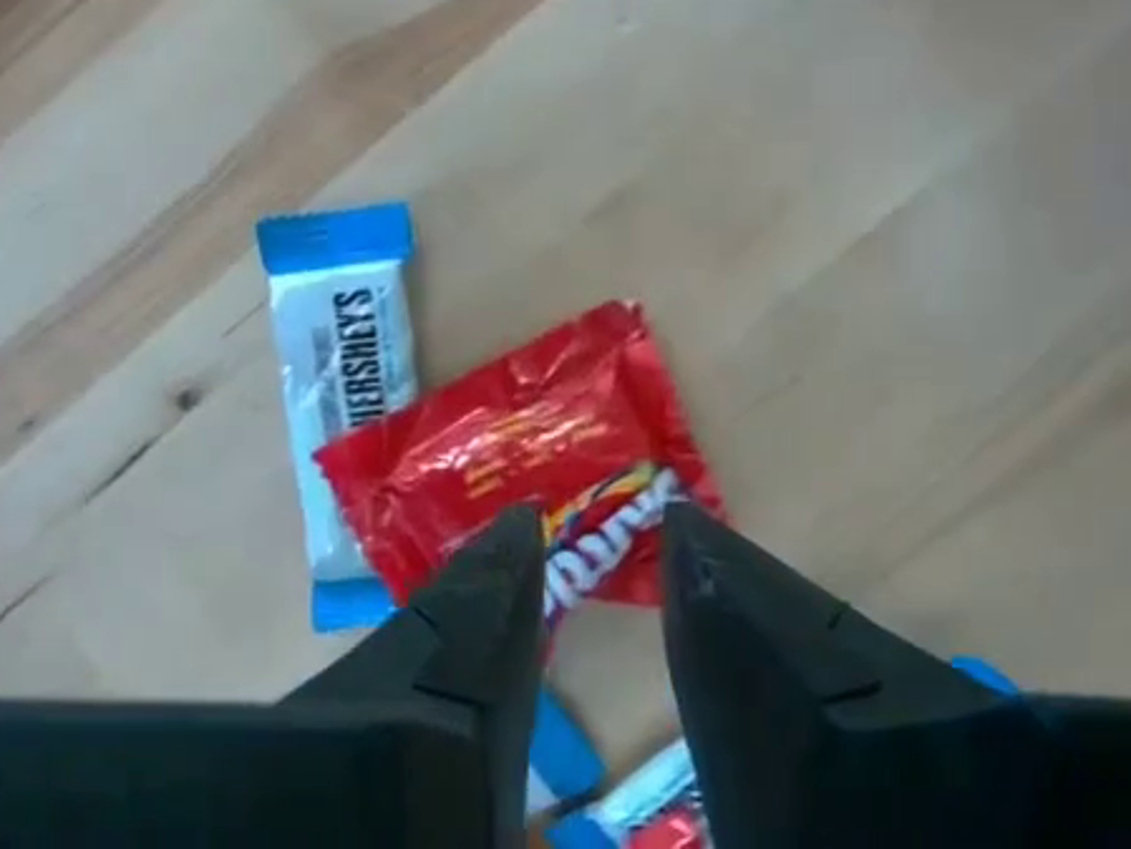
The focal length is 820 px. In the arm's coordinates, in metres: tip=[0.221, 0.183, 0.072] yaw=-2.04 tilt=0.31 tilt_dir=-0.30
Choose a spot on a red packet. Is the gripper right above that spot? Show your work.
Red packet: at (525, 477)
Where the gripper would land: (599, 475)
Offset right in the picture: about -0.017 m
Offset up in the picture: about -0.001 m
Picture right, in the arm's axes = (cos(yaw), sin(yaw)) = (cos(-2.04), sin(-2.04)) = (-0.452, -0.892)
Picture up, in the arm's axes = (-sin(yaw), cos(yaw)) = (0.892, -0.452)
Move = offset right * picture right + offset up * picture up = -0.017 * (-0.452, -0.892) + (-0.001) * (0.892, -0.452) = (0.007, 0.016) m
New position = tip + move = (0.221, 0.183) + (0.007, 0.016) = (0.228, 0.199) m
Distance to move = sqrt(0.007^2 + 0.016^2) = 0.017 m
Lined up (within 0.02 m)? 0.017 < 0.02, so yes
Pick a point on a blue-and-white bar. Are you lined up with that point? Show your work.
Blue-and-white bar: at (338, 356)
Where the gripper would land: (599, 475)
Offset right in the picture: about -0.058 m
Offset up in the picture: about 0.027 m
Picture right, in the arm's axes = (cos(yaw), sin(yaw)) = (cos(-2.04), sin(-2.04)) = (-0.452, -0.892)
Picture up, in the arm's axes = (-sin(yaw), cos(yaw)) = (0.892, -0.452)
Move = offset right * picture right + offset up * picture up = -0.058 * (-0.452, -0.892) + 0.027 * (0.892, -0.452) = (0.050, 0.040) m
New position = tip + move = (0.221, 0.183) + (0.050, 0.040) = (0.271, 0.223) m
Distance to move = sqrt(0.050^2 + 0.040^2) = 0.064 m
Lined up (within 0.02 m)? 0.064 >= 0.02, so no
